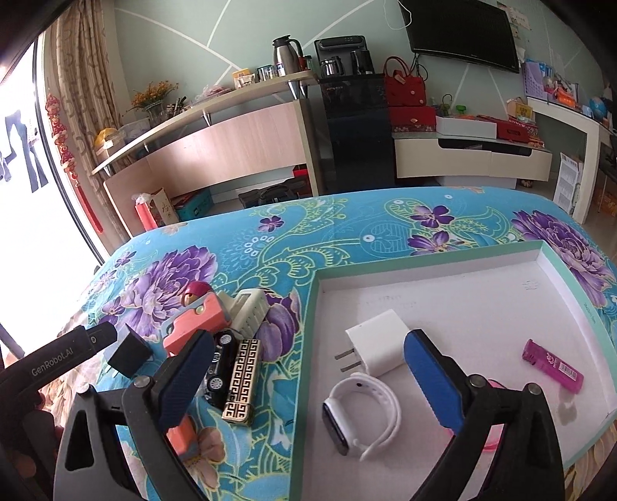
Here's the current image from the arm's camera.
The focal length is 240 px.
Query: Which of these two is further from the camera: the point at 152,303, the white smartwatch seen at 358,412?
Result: the point at 152,303
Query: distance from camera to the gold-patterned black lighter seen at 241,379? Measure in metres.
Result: ~0.172m
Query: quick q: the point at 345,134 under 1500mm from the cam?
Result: yes
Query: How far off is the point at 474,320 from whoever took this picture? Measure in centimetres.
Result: ~17.2cm
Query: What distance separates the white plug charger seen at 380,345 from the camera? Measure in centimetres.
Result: ~15.7cm
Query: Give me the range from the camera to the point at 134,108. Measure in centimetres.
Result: ~110.8cm
